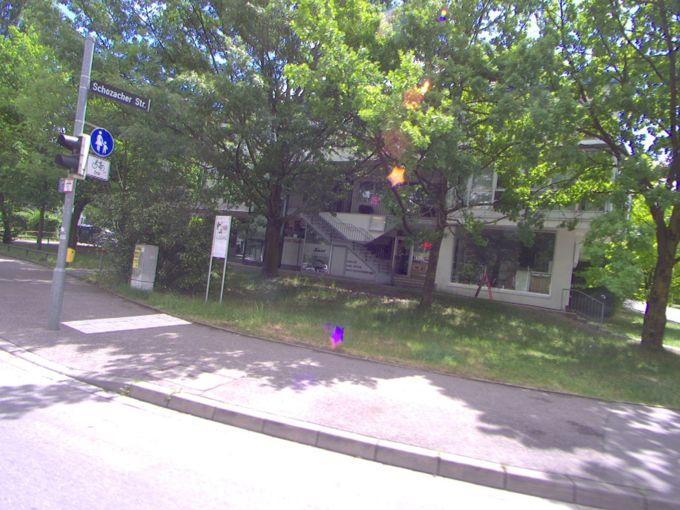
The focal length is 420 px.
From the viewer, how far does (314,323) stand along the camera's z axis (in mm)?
8896

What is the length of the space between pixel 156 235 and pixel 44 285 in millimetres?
2926

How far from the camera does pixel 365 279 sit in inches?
898

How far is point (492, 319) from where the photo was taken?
42.2ft

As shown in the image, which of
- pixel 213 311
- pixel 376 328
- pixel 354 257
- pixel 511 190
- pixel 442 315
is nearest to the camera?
pixel 213 311

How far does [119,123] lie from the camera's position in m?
10.2

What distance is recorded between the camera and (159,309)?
28.0ft

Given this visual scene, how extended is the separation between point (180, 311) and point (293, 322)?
223 cm

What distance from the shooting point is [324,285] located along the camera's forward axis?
1715 cm

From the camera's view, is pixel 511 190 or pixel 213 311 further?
pixel 511 190

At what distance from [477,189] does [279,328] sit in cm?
1483

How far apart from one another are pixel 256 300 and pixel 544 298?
43.3ft

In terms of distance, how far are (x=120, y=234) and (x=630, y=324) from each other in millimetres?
30194

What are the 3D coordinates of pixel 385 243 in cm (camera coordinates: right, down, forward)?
(288, -72, 2662)

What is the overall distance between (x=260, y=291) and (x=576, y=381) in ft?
33.1

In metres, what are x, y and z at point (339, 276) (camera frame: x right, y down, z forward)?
(-0.03, 1.19, 23.57)

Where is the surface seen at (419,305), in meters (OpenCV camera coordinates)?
(2.59, 1.59, 13.56)

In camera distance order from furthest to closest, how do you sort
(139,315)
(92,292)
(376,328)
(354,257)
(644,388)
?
(354,257)
(92,292)
(376,328)
(139,315)
(644,388)

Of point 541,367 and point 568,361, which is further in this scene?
point 568,361

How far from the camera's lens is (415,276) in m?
25.2

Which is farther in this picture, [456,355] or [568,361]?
[568,361]

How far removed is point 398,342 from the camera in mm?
8018

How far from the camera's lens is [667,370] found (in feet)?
27.3
